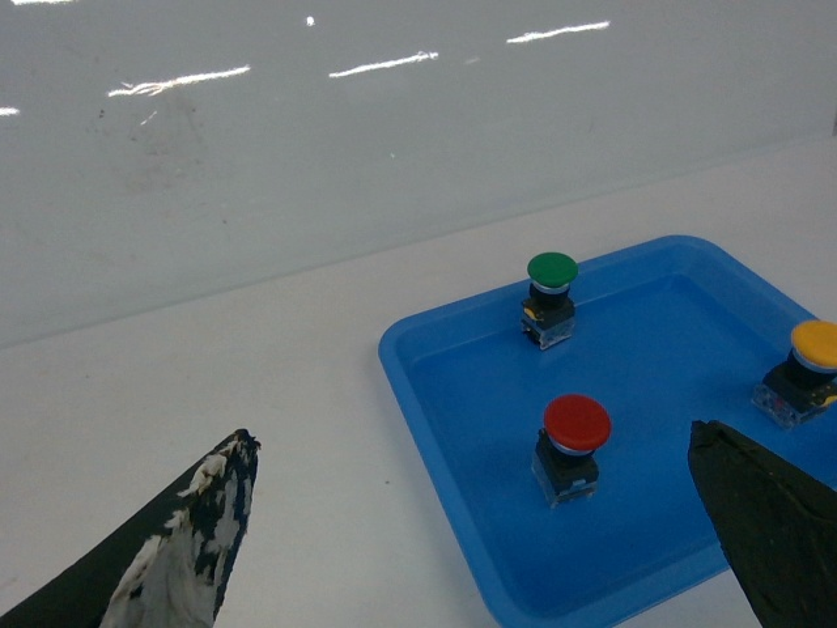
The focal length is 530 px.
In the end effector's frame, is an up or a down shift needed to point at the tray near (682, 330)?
down
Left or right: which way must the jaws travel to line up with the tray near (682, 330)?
right
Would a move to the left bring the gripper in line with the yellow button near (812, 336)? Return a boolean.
false
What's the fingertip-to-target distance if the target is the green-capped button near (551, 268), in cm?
31.7 centimetres
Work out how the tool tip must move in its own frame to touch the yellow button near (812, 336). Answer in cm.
right: 23.7 centimetres, down: 10.5 centimetres, forward: 20.7 centimetres
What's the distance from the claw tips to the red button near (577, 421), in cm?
21.4 centimetres
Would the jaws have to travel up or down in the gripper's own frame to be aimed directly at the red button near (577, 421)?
down
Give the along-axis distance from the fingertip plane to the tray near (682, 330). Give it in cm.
30.5 centimetres
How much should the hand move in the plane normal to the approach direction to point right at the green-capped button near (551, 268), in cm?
right: 8.5 centimetres, down: 9.5 centimetres
